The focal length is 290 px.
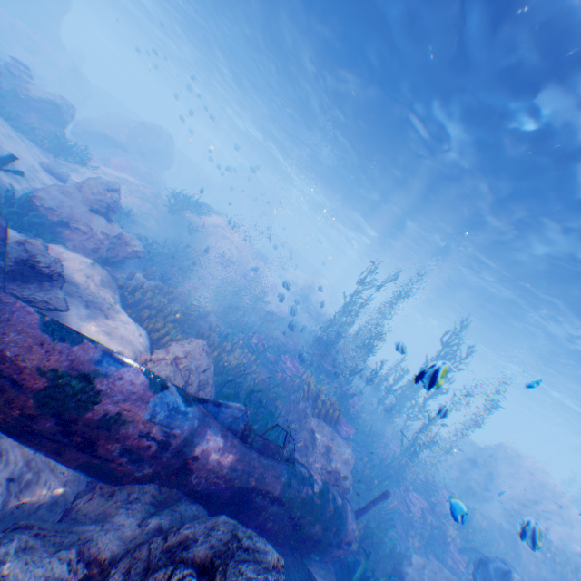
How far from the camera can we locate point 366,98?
14.2 m

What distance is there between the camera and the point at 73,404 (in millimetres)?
3068

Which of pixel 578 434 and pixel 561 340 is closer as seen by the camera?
pixel 561 340

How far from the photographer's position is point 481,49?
859 centimetres

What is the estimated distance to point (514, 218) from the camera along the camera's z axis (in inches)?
528

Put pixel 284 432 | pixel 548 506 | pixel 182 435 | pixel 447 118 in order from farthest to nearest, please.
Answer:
pixel 548 506 → pixel 447 118 → pixel 284 432 → pixel 182 435

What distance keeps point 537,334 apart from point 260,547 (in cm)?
2684

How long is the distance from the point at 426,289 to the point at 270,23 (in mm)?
28954

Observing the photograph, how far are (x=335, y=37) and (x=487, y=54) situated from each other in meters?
6.72

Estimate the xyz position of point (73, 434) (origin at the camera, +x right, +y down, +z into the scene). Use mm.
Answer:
(-2356, 1559, 3148)

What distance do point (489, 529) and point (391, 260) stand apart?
84.8 feet

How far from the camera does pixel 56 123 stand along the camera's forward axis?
1592 centimetres

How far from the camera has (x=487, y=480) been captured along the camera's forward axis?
21.3 meters

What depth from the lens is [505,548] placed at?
12.6 metres

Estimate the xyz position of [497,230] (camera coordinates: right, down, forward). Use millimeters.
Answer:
(10725, -3135, 15086)

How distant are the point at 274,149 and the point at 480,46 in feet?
88.7

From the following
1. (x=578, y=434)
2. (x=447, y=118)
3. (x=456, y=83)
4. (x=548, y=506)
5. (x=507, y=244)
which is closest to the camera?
(x=456, y=83)

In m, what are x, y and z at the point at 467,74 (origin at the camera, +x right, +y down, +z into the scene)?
(5.80, -7.08, 9.54)

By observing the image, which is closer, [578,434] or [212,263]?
[212,263]

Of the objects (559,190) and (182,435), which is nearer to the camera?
(182,435)

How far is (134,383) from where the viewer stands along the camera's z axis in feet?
11.3

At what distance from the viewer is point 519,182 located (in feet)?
37.9

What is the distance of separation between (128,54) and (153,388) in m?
70.1
